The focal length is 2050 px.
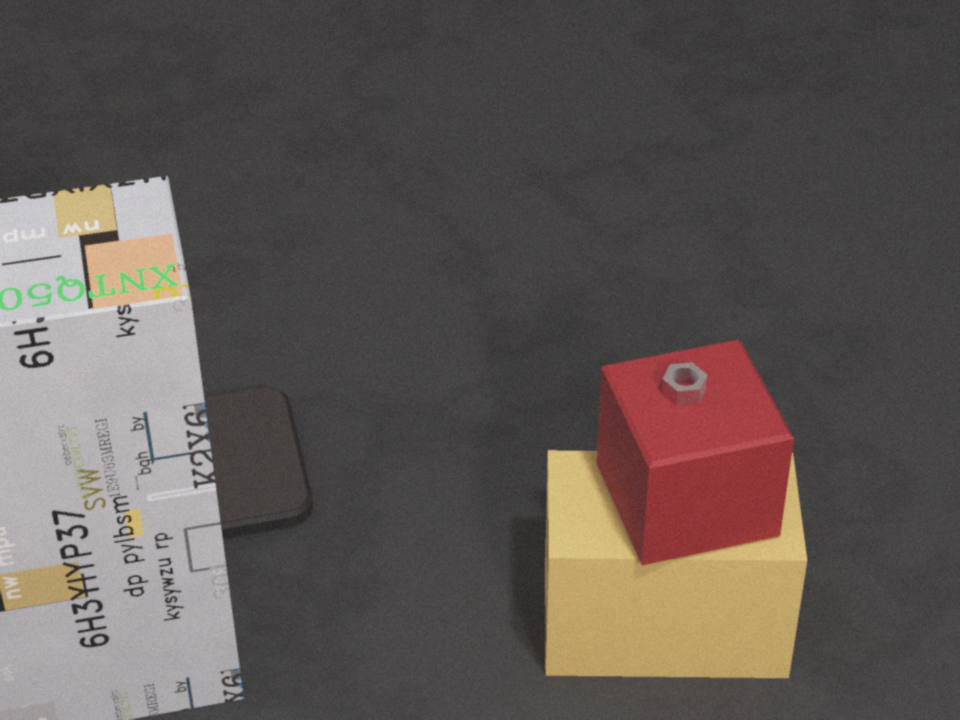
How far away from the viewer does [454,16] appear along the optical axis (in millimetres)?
1040

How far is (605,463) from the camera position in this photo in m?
0.70

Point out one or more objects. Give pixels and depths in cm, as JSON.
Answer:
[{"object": "nut", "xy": [684, 376], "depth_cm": 67.6}]

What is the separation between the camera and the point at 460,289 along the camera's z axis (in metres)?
0.89

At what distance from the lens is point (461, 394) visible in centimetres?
83.7

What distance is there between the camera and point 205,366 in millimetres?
849

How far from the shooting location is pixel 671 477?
657 mm

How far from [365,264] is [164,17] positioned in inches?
8.79

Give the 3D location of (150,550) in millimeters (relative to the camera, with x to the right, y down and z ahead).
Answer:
(-106, 61, 662)

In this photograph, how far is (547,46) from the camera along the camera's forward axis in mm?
1020

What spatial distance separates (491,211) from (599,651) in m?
0.27

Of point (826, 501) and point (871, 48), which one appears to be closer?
point (826, 501)

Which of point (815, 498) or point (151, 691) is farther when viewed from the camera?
point (815, 498)

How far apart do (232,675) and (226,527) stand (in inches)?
3.06

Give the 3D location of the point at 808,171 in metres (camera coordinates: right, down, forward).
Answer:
(0.151, -0.087, 0.945)

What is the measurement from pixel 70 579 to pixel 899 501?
32.2 cm

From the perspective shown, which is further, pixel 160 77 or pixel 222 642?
pixel 160 77

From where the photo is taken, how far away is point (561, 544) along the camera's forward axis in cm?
69.2
